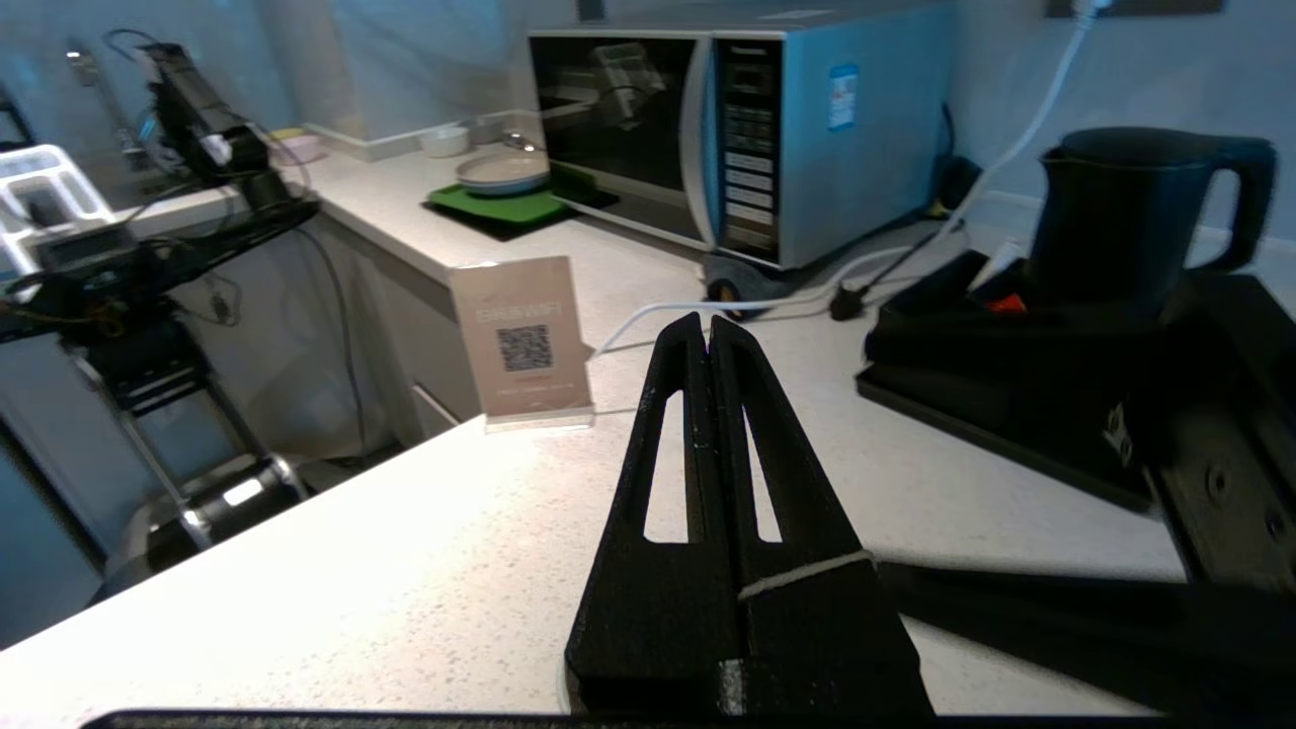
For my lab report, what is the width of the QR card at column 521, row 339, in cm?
10.1 cm
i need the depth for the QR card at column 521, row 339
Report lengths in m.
0.575 m
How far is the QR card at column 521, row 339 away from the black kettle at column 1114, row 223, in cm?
52.3 cm
